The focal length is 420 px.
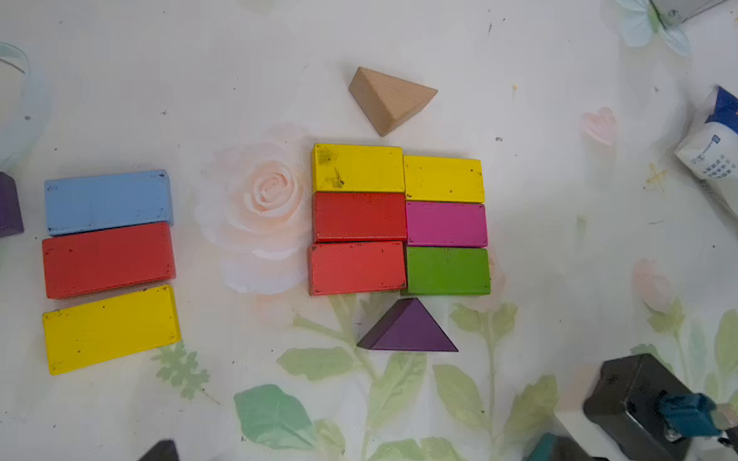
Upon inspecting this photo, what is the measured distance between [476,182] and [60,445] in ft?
0.935

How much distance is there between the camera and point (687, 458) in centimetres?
18.8

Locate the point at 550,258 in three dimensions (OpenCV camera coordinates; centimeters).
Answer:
(13.9, 2.0, 32.6)

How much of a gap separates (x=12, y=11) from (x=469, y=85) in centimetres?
30.5

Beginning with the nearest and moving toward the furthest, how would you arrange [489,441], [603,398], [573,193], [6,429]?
[603,398]
[6,429]
[489,441]
[573,193]

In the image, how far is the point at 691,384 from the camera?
34.2 cm

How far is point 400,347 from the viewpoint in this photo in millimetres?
251

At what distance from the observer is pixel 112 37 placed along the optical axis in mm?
267

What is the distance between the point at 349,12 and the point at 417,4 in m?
0.059

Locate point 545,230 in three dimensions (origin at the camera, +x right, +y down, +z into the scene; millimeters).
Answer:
(137, 0, 330)

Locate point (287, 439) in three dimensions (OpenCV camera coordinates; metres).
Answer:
(-0.048, 0.115, 0.251)

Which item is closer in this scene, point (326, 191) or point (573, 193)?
point (326, 191)

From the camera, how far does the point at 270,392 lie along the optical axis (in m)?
0.253

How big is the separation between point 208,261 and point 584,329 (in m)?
0.274

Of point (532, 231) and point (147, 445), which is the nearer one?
point (147, 445)

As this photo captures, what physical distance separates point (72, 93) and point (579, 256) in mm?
365

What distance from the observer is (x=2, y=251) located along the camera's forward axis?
0.758ft

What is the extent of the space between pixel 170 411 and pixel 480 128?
10.86 inches

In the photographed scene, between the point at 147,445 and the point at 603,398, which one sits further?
the point at 147,445

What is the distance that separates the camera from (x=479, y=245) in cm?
29.5

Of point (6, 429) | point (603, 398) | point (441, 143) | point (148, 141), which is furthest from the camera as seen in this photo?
point (441, 143)

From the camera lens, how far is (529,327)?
0.310m

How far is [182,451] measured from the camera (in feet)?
0.773
